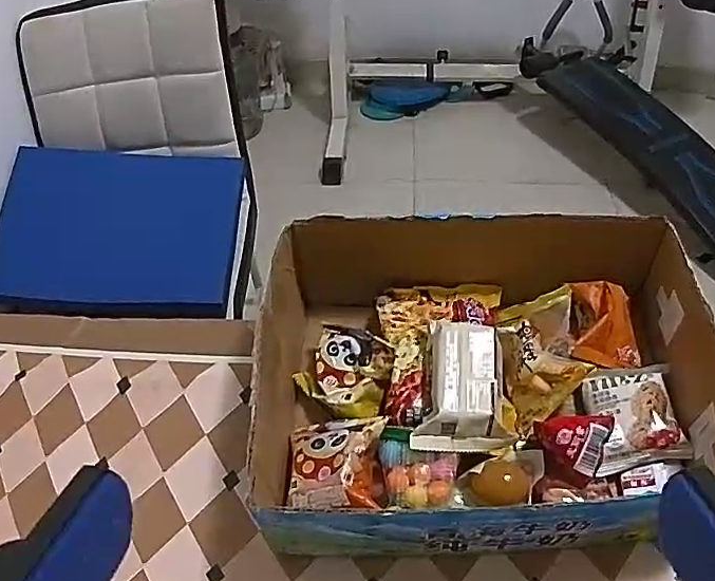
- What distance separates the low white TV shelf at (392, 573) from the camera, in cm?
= no low white TV shelf in this image
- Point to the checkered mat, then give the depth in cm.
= (134, 409), 54.7 cm
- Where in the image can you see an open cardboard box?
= (699, 351)
